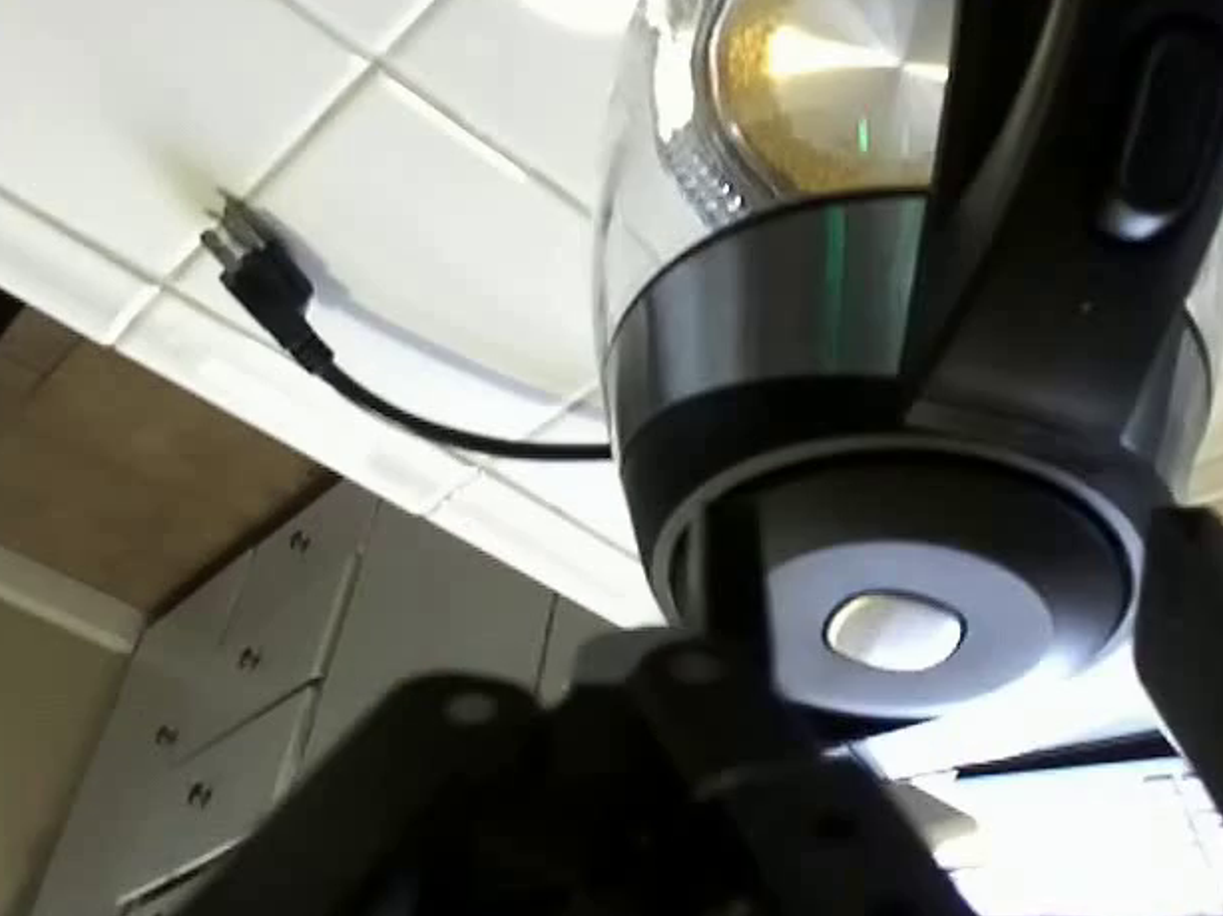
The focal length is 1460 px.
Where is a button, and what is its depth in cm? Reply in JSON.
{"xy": [895, 634], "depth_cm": 29.8}
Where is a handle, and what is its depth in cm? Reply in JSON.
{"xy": [1118, 18], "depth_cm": 24.4}
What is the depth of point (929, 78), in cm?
42.5
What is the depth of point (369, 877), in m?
0.10
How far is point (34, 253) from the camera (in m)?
0.57
